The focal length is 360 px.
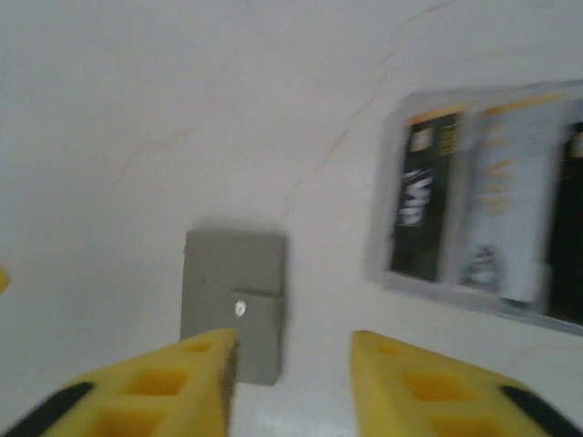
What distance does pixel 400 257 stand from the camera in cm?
20.1

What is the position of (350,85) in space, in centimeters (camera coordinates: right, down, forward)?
(4.1, -9.0, 24.1)

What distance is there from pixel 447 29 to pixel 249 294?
21.3cm

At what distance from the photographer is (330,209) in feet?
0.79

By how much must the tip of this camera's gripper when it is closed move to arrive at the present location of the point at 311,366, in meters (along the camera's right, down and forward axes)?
(0.014, 0.066, 0.147)

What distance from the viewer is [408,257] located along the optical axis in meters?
0.20

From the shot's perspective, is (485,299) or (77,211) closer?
(485,299)

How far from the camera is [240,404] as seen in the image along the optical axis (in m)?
0.26

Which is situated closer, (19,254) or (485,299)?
(485,299)

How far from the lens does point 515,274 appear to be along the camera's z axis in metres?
0.15

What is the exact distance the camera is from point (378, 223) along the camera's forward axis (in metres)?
0.23

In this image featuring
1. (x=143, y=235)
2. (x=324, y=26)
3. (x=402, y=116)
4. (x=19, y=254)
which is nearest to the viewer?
(x=402, y=116)

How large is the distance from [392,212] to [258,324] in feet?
0.39

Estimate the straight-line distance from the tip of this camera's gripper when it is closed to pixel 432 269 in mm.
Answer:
113

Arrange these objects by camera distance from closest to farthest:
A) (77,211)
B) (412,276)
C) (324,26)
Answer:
(412,276) → (324,26) → (77,211)

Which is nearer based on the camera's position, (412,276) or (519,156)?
(519,156)

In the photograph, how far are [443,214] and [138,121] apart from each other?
26.3cm

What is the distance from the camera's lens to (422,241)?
187 mm

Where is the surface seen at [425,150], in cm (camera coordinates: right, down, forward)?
(7.3, -3.6, 19.1)

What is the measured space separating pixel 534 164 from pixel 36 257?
0.42 m

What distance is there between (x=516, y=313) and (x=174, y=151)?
0.848 feet

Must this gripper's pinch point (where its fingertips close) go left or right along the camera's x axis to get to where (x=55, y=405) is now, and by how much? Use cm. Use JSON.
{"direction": "left", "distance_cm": 4.0}

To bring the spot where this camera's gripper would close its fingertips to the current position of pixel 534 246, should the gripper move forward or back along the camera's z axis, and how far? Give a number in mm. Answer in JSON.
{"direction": "forward", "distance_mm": 54}

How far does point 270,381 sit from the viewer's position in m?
0.25

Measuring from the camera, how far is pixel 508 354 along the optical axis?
0.646ft

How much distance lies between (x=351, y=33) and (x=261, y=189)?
0.407 ft

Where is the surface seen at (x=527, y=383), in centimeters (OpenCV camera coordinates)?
(13.0, 9.0, 19.3)
